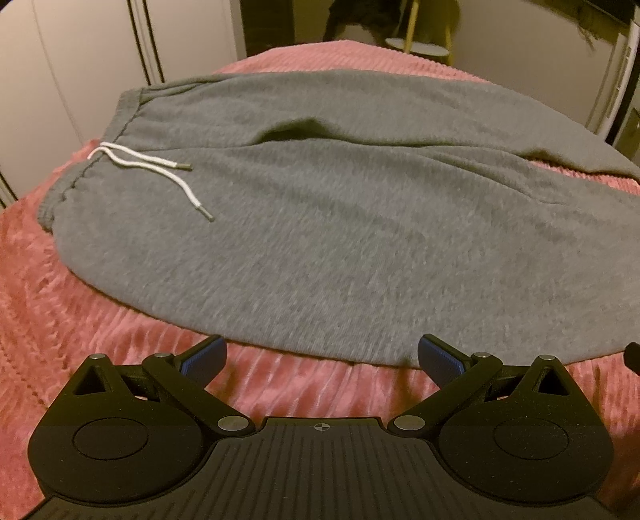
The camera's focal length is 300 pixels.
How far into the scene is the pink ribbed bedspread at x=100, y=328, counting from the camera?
~173 millimetres
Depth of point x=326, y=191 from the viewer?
~250 millimetres
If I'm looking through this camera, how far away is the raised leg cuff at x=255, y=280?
no raised leg cuff in view
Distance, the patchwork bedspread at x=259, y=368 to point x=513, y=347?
not visible
